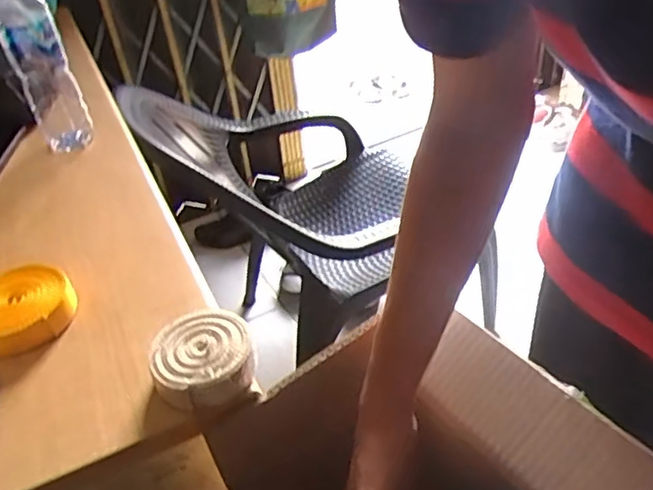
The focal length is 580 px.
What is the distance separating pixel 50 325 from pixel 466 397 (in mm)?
362

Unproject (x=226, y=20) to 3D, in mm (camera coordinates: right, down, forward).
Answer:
(-284, -635, 1650)

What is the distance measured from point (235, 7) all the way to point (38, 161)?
106.3 cm

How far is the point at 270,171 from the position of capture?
81.55 inches

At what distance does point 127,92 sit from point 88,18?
0.556 meters

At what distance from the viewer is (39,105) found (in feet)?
2.539

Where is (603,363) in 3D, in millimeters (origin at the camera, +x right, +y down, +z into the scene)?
(254, 109, 527)

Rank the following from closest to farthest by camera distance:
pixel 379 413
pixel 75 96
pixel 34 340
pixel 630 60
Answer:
pixel 630 60, pixel 379 413, pixel 34 340, pixel 75 96

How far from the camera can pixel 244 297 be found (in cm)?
162.5

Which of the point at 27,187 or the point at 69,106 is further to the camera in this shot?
the point at 69,106

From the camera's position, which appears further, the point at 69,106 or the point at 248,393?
the point at 69,106

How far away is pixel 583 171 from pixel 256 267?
1142 millimetres

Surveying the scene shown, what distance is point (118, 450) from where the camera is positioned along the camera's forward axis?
40.7cm

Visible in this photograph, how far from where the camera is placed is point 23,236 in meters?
0.632

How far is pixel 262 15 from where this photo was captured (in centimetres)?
159.0

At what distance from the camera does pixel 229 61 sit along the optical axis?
1.739 meters

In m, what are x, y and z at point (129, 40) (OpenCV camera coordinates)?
(-0.532, -0.551, 1.570)

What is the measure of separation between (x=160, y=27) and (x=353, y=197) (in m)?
0.730

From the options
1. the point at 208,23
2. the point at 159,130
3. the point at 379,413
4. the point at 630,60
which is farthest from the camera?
the point at 208,23

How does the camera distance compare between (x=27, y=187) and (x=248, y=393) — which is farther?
(x=27, y=187)

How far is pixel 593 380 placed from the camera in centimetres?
52.5

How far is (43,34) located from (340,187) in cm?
84.1

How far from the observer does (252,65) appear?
1.784 metres
